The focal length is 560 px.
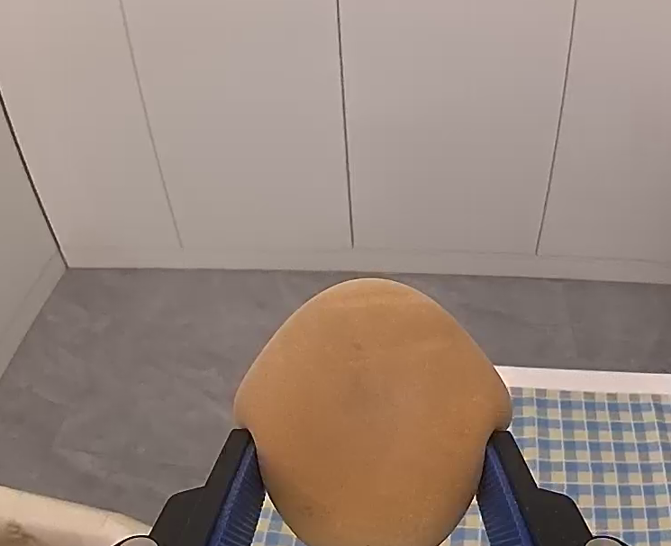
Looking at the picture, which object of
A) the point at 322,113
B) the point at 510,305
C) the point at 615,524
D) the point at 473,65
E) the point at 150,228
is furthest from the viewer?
the point at 150,228

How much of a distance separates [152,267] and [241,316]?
0.363 m

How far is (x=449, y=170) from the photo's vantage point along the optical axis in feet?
3.968

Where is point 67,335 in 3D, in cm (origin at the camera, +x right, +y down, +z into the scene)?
(-71.7, 15.7, 135.0)

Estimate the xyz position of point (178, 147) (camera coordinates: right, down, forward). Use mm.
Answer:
(-371, -299, 1256)

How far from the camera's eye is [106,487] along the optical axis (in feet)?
3.308

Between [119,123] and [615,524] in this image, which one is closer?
[615,524]

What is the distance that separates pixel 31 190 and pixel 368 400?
1.554m

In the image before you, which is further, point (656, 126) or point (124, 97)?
point (124, 97)

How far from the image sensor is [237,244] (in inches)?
56.43

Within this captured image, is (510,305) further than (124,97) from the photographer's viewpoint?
Yes

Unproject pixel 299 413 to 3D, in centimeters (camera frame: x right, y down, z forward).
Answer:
(-0.7, 2.8, 11.0)

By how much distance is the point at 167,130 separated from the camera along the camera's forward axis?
1.228m

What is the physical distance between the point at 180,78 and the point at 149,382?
0.686 metres

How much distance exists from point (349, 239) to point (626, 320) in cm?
72.6

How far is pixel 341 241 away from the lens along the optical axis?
1.384m

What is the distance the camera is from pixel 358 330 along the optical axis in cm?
11.9

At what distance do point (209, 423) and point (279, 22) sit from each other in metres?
0.833

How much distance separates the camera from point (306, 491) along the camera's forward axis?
0.342 feet

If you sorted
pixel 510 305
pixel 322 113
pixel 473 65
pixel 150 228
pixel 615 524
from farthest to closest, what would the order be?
pixel 150 228, pixel 510 305, pixel 322 113, pixel 473 65, pixel 615 524

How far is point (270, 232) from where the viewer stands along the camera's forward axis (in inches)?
54.87

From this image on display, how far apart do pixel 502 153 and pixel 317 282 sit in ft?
1.852

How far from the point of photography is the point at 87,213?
1.425m
